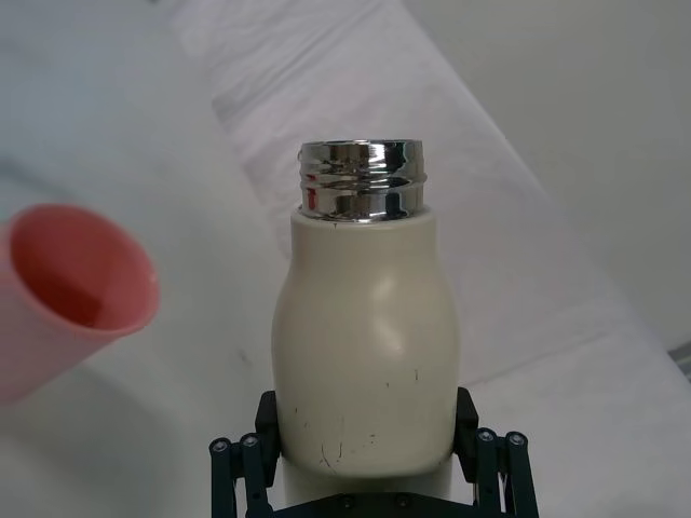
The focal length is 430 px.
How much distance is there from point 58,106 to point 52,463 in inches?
11.60

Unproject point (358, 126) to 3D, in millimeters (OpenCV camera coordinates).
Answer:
(14, -199, 608)

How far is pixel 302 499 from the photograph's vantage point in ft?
0.483

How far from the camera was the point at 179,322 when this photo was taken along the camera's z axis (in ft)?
1.089

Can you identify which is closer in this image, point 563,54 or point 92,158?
point 92,158

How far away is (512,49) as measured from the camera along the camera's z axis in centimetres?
77.7

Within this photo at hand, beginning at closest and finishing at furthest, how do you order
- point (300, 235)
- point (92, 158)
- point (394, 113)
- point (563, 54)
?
point (300, 235)
point (92, 158)
point (394, 113)
point (563, 54)

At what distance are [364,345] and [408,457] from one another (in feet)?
0.143

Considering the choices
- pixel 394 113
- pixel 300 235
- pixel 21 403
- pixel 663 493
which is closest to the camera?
pixel 300 235

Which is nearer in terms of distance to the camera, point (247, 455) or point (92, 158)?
point (247, 455)

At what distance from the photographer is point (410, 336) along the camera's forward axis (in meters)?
0.128

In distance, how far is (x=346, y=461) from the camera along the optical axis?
0.445 feet

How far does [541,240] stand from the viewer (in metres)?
0.496

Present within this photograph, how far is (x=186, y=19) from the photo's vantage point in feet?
2.479

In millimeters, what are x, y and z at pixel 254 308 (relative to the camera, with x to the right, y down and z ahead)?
(-95, 43, 428)

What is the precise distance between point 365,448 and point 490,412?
1.354ft

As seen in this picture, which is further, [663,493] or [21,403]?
[663,493]

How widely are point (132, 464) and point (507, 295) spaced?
1.364 ft

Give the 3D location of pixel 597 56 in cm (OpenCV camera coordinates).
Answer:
(42.4, -35.7, 71.8)

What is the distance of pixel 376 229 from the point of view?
12.2 centimetres

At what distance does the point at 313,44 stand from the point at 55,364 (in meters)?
0.611

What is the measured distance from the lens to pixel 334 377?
128mm

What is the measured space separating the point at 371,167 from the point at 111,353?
229 mm
